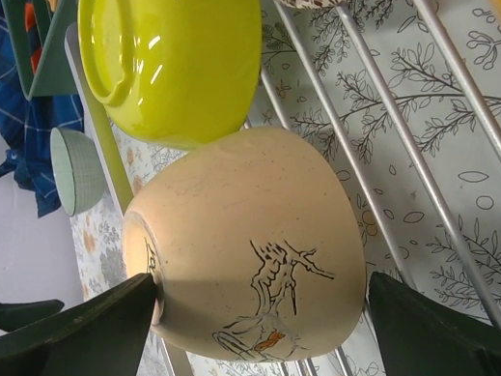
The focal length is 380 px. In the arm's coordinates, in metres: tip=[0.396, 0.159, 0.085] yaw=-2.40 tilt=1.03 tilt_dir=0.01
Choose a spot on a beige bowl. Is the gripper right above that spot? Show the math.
Beige bowl: pixel (257, 239)
Going straight down, the gripper lands at: (262, 281)
Error right in the image ≈ 0.012 m
Error up in the image ≈ 0.022 m
Image right, in the arm's axes = (cos(yaw), sin(yaw)) = (cos(-2.40), sin(-2.40)) = (-0.737, -0.675)
Image up, in the arm's axes = (-sin(yaw), cos(yaw)) = (0.675, -0.737)
Move = error right · image right + error up · image up = 0.012 · (-0.737, -0.675) + 0.022 · (0.675, -0.737) = (0.006, -0.024) m
Goal = tip + move = (0.396, 0.159) + (0.006, -0.024) = (0.402, 0.135) m
Length of the move = √(0.006² + (-0.024)²) = 0.025 m
Lined up (within 0.02 m)? 0.025 ≥ 0.02, so no
